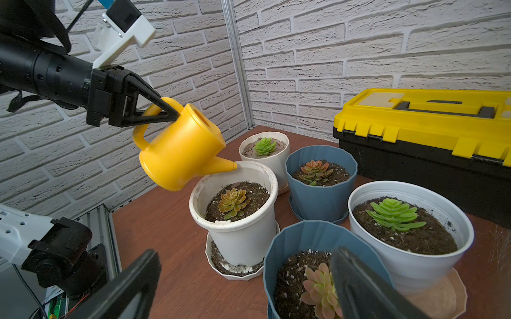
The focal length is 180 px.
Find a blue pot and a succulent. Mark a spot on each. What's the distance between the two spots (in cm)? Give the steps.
Blue pot: at (322, 203), depth ~ 33.7 cm
Succulent: at (392, 213), depth ~ 26.0 cm
Difference in the image plane ~ 7.1 cm
Depth difference = 33.7 - 26.0 = 7.7 cm
Straight-line distance = sqrt(difference in the image plane**2 + depth difference**2) = sqrt(7.1**2 + 7.7**2) = 10.5 cm
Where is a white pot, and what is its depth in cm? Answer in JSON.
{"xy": [416, 270], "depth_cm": 21.2}
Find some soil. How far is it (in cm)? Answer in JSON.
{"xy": [428, 239], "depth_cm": 24.2}
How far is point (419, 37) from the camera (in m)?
0.412
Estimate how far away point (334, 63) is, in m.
0.570
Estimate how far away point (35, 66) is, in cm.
21.1
